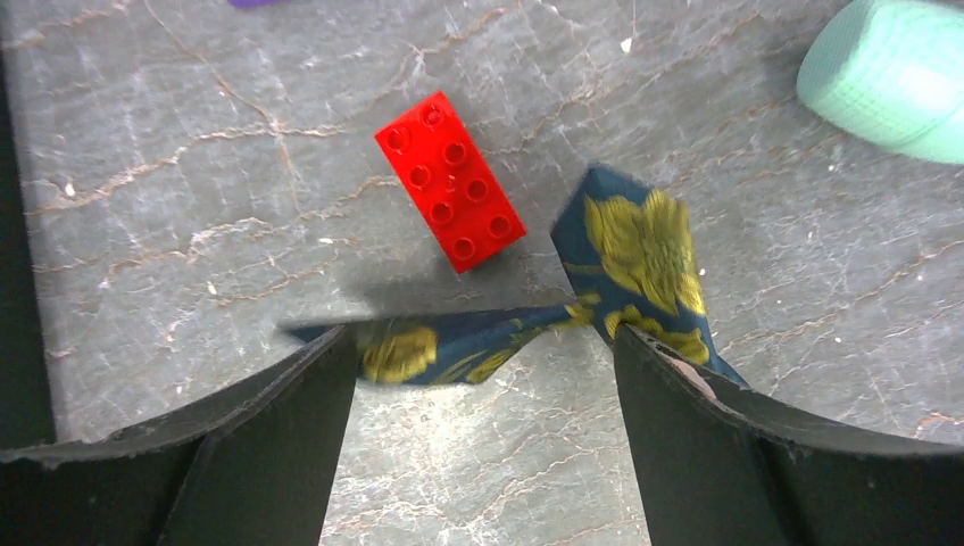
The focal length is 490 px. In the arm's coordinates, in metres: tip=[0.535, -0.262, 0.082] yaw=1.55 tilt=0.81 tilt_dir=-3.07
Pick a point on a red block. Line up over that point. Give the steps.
Red block: pixel (433, 154)
Spot straight below the gripper: (494, 314)
Error right in the image: about -0.022 m
Error up in the image: about 0.061 m
Image right, in the arm's axes = (cos(yaw), sin(yaw)) = (cos(1.55), sin(1.55)) = (0.021, 1.000)
Image up, in the arm's axes = (-sin(yaw), cos(yaw)) = (-1.000, 0.021)
Move = error right * image right + error up * image up = -0.022 * (0.021, 1.000) + 0.061 * (-1.000, 0.021) = (-0.061, -0.021) m
Goal = tip + move = (0.535, -0.262) + (-0.061, -0.021) = (0.474, -0.283) m
Length of the move = sqrt((-0.061)^2 + (-0.021)^2) = 0.065 m
Lined up to begin with (within 0.02 m)? 0.065 >= 0.02, so no
